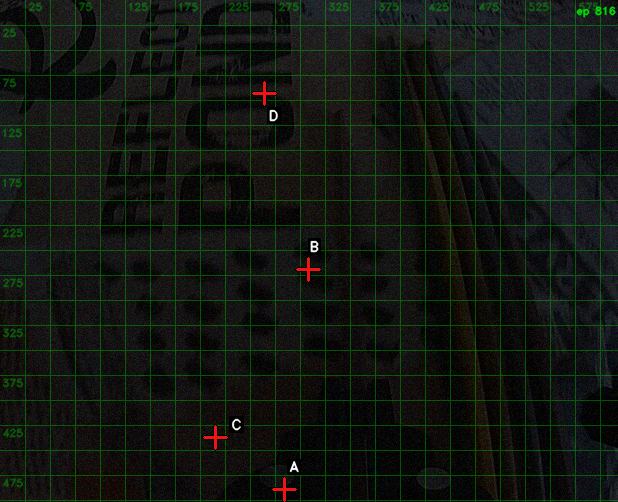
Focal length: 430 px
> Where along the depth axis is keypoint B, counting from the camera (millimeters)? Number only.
137
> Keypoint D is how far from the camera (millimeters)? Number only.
162
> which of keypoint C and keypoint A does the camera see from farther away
keypoint C
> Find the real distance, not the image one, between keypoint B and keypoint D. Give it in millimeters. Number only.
75
